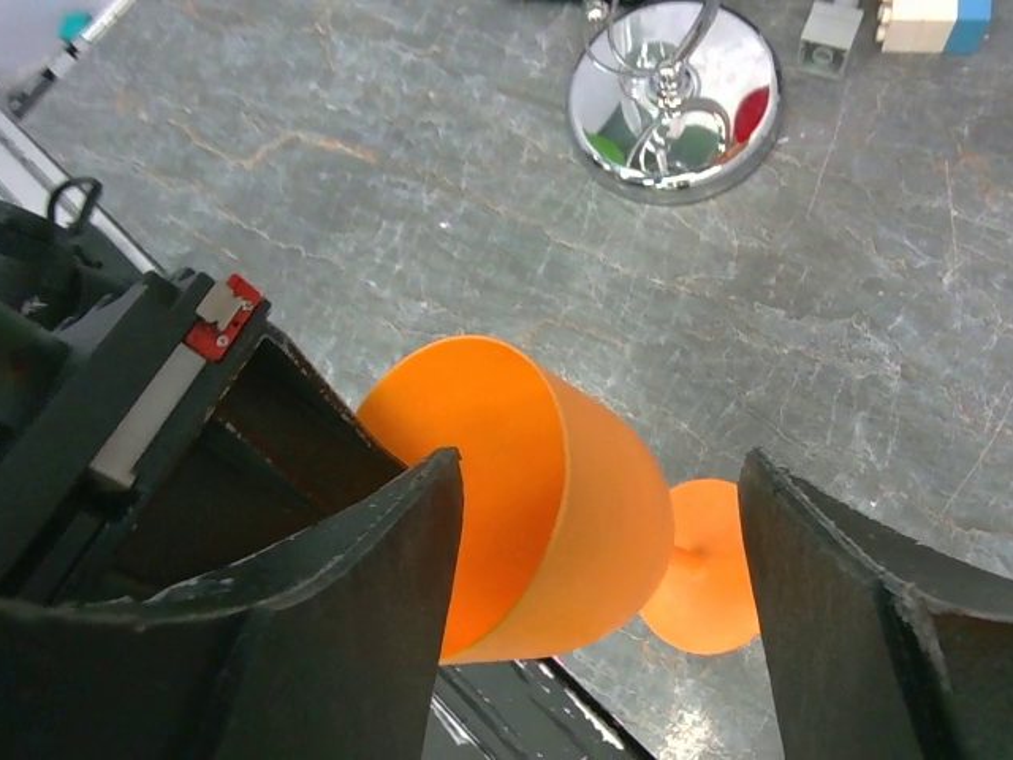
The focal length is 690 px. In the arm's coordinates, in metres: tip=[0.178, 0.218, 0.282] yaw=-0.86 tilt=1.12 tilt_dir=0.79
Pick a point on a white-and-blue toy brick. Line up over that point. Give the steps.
White-and-blue toy brick: at (920, 32)
Spot straight below the gripper: (621, 472)
Offset right in the picture: about 0.161 m
Offset up in the picture: about 0.296 m
Picture right, in the arm's axes = (cos(yaw), sin(yaw)) = (cos(-0.86), sin(-0.86)) = (0.652, -0.758)
Picture up, in the arm's axes = (-sin(yaw), cos(yaw)) = (0.758, 0.652)
Move = offset right * picture right + offset up * picture up = 0.161 * (0.652, -0.758) + 0.296 * (0.758, 0.652) = (0.329, 0.071) m
Target = tip + move = (0.178, 0.218) + (0.329, 0.071) = (0.507, 0.289) m
Distance to move = sqrt(0.329^2 + 0.071^2) = 0.337 m
Lined up to begin with (within 0.02 m)? 0.337 >= 0.02, so no
